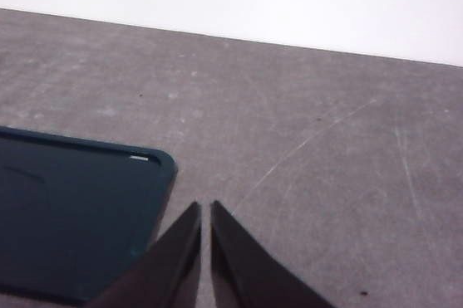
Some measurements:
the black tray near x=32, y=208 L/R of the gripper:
Left
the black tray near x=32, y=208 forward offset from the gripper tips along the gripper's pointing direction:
14.3 cm
